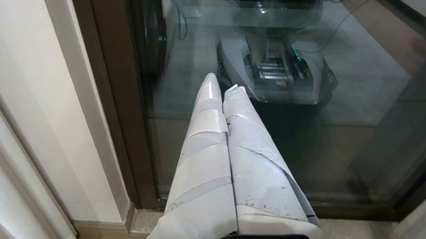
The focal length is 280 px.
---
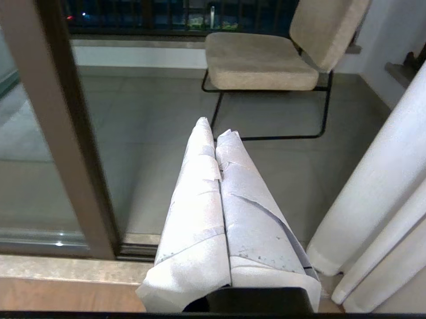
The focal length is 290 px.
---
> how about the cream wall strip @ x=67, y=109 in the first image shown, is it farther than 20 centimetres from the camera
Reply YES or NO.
YES
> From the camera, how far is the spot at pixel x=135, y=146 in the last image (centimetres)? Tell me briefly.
155.7 centimetres.
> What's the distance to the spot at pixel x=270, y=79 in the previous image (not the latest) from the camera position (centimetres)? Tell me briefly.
Around 70.5 centimetres.
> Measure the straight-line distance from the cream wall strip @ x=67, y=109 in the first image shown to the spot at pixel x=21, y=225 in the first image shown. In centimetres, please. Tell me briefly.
About 33.7 centimetres.
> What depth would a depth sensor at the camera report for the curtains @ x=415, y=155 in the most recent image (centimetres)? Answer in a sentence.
The depth is 65.8 centimetres.
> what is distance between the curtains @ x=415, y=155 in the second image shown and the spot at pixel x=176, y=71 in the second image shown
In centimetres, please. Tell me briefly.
Roughly 178.7 centimetres.
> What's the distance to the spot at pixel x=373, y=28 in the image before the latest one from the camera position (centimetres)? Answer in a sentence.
I'd say 61.7 centimetres.
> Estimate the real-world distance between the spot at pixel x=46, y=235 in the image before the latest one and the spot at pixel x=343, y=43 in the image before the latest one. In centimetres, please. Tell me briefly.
Looks like 93.9 centimetres.
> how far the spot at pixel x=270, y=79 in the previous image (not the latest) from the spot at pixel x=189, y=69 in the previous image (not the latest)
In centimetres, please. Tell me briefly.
~20.7 centimetres
